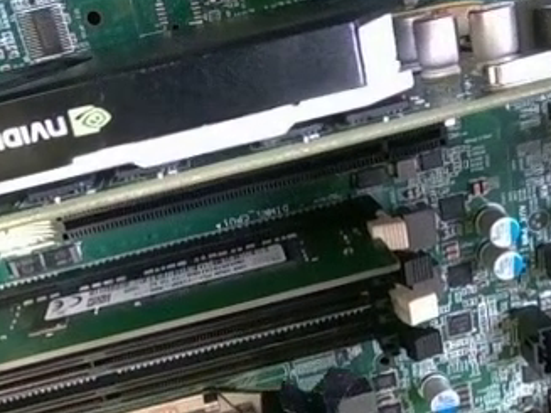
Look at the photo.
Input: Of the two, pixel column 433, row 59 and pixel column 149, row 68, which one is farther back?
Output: Pixel column 433, row 59
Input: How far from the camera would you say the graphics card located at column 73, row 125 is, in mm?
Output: 77 millimeters
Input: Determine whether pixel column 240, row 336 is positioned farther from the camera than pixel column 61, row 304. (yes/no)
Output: Yes
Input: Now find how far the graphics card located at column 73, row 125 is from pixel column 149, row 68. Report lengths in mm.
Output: 11 millimeters
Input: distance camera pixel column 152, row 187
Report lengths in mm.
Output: 80 millimeters
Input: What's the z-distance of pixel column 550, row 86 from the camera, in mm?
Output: 82 millimeters
